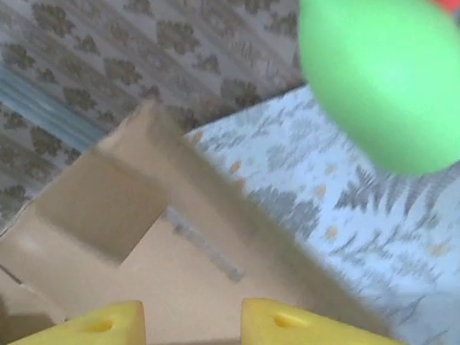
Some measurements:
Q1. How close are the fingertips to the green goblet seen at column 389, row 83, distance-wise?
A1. The gap is 16.7 centimeters.

